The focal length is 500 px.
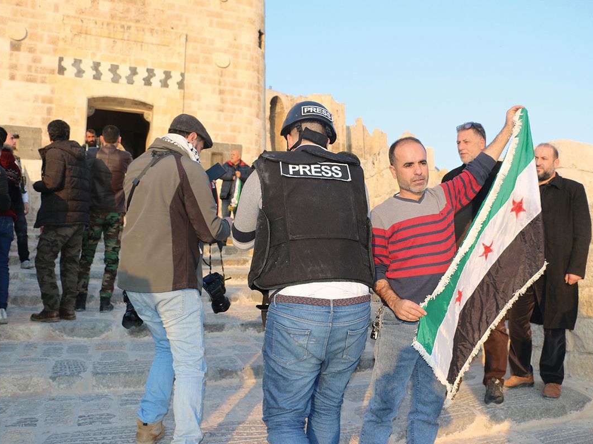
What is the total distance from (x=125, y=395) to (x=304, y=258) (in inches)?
107

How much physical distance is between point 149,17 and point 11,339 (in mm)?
8918

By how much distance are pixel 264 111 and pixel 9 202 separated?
29.6 feet

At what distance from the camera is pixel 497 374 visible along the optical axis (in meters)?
4.12

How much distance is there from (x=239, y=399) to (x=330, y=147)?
29798 mm

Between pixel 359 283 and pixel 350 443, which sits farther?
pixel 350 443

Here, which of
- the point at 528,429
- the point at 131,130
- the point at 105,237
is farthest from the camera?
the point at 131,130

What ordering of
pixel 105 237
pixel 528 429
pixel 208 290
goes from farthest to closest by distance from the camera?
pixel 105 237 > pixel 528 429 > pixel 208 290

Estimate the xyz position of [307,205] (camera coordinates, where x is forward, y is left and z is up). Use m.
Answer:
(2.19, -0.05, 0.07)

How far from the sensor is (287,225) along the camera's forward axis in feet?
7.16

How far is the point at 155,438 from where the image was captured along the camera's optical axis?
124 inches

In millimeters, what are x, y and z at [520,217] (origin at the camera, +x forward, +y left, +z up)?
(2963, -1342, 28)

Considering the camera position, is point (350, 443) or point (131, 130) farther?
point (131, 130)

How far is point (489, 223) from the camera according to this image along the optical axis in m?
2.90

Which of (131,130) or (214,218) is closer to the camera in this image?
(214,218)

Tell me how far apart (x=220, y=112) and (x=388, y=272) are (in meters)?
10.2

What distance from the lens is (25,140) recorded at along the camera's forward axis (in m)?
10.8

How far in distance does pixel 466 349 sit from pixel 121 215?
466 cm

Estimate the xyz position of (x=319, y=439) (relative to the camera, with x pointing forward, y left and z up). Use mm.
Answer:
(2311, -106, -1007)

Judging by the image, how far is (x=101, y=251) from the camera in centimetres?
887

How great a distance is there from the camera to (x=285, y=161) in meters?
2.22

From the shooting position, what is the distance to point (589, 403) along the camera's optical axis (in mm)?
4168

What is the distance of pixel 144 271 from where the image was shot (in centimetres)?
292
